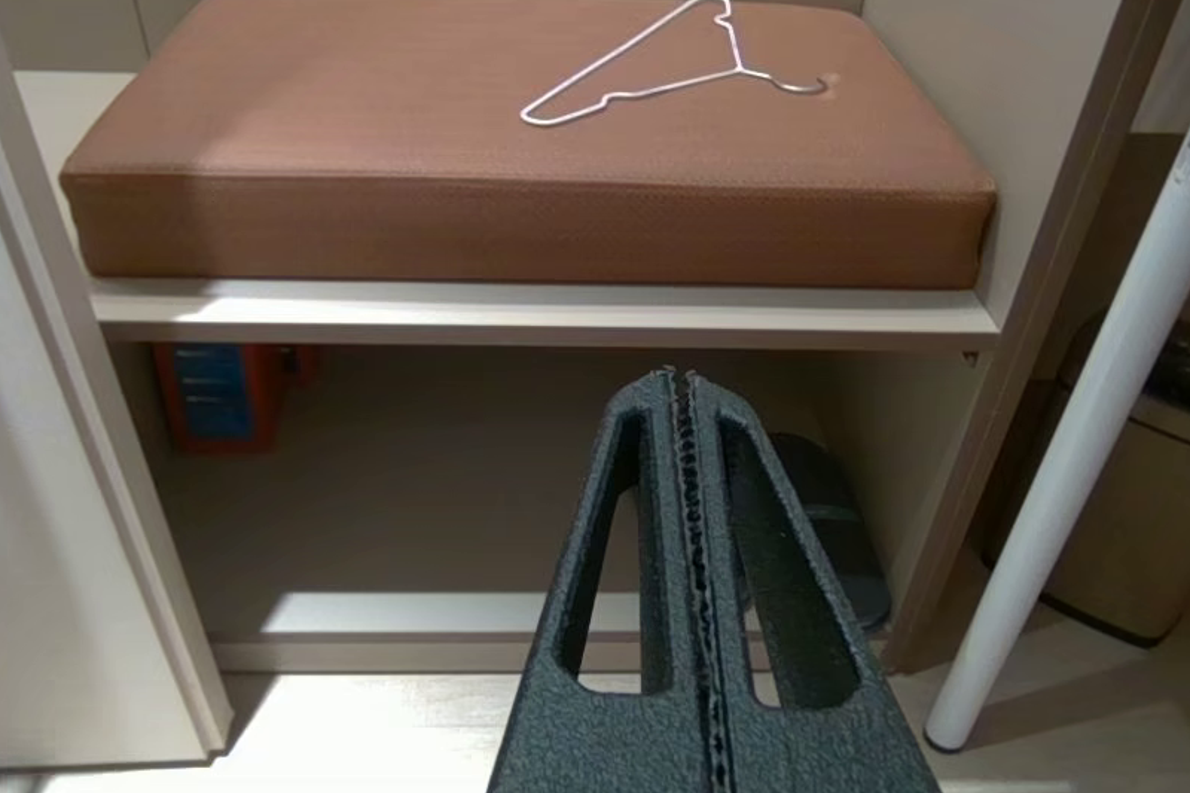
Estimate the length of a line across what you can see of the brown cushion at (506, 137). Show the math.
True size ≈ 66.4 cm
Edge pixels: (90, 131), (960, 144)
Apparent size = √((960 - 90)² + (144 - 131)²) = 870 px
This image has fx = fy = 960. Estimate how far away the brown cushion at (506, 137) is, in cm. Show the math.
Depth = focal length · true size / apparent size = 960 · 66.4 / 870 = 73.3 cm
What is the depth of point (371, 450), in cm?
112.0
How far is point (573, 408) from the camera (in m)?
1.179
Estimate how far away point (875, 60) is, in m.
0.878
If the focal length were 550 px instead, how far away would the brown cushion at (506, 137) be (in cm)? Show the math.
Depth = focal length · true size / apparent size = 550 · 66.4 / 870 = 42.0 cm
